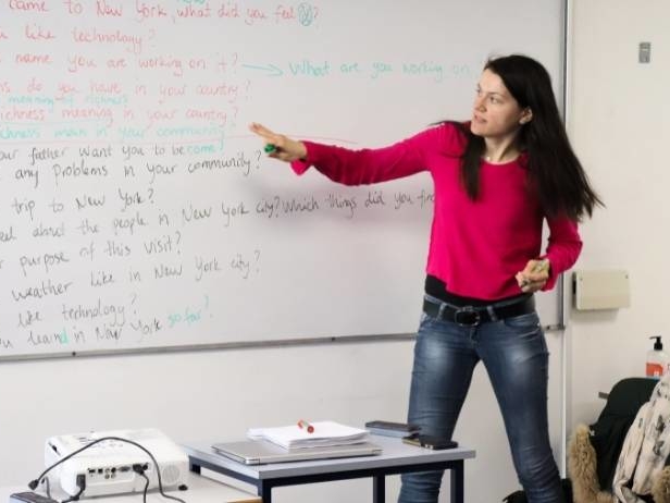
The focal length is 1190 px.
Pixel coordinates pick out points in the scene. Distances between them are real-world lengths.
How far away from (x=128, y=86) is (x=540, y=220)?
1330 mm

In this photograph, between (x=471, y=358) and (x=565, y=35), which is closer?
(x=471, y=358)

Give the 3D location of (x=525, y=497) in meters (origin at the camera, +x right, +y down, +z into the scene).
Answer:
(0.63, 0.81, 3.91)

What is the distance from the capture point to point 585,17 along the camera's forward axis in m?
4.38

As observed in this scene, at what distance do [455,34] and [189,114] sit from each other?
1.01 meters

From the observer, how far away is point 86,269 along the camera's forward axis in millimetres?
3665

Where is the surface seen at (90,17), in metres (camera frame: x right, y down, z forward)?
(-0.74, -0.71, 3.63)

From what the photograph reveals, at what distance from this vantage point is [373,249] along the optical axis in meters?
4.09

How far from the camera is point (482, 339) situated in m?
3.56

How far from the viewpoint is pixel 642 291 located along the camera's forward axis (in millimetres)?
4547

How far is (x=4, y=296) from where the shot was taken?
3.57m

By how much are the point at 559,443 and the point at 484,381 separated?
423 mm

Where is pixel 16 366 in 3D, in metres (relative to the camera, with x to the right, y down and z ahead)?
(-0.96, 0.35, 3.62)

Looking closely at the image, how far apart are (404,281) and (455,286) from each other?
1.98 ft

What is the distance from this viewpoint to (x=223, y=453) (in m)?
2.74

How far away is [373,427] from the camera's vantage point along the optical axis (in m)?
3.05

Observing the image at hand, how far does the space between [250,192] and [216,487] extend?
1.44 m

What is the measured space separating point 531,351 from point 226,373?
1.01 meters

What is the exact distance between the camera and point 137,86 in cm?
370

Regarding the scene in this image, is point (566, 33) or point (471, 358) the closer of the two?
point (471, 358)
